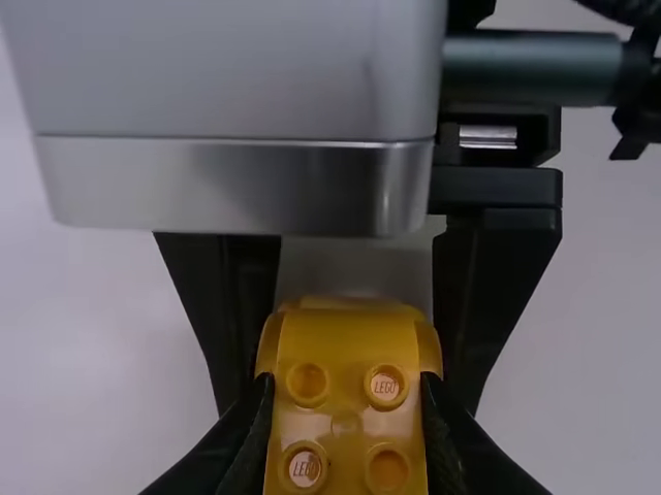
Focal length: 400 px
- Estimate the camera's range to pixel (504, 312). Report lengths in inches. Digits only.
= 3.8
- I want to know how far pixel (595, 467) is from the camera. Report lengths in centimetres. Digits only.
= 13.3
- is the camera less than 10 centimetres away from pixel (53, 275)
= No
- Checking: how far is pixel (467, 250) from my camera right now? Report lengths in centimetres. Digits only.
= 9.6
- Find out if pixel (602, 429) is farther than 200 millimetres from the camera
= No
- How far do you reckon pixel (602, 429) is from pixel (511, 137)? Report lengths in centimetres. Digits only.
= 11.2
